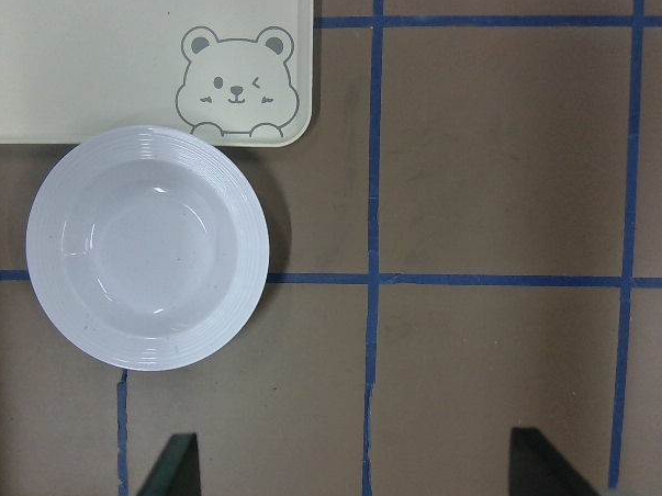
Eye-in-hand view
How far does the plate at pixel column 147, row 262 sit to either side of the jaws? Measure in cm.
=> left: 17.3
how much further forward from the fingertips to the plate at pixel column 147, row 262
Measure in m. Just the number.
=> 0.334
